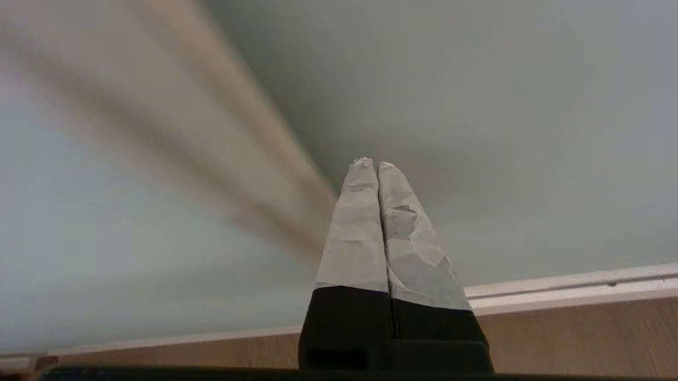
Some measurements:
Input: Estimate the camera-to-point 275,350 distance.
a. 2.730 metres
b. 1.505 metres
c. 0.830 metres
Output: c
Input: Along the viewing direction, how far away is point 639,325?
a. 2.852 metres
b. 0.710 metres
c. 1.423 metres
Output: b
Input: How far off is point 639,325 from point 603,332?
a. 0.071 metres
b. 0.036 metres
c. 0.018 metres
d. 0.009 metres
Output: a
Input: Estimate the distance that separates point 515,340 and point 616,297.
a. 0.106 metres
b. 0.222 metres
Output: b
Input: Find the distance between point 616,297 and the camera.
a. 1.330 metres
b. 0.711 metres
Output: b
